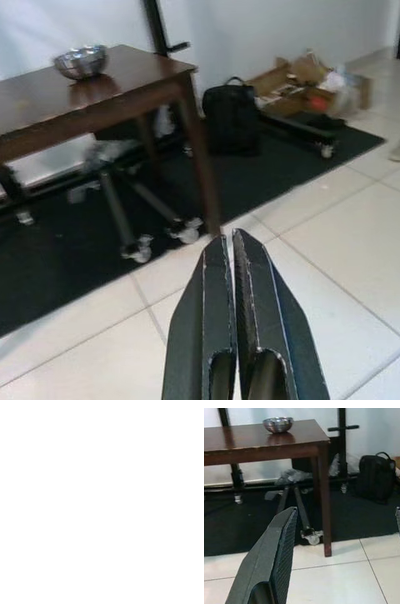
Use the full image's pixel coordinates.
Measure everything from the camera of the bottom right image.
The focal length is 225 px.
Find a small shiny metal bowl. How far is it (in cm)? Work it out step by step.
Pixel: (277, 424)
Endpoints: (264, 426), (292, 424)
Size in the image = sqrt((292 - 264)^2 + (426 - 424)^2) = 28 px
Actual size ≈ 13.1 cm
Depth = focal length * actual size / size in the image = 225 * 13.1 / 28 = 105.3 cm
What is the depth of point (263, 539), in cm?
8.3
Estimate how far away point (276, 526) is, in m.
0.089
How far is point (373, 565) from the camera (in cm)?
107.3
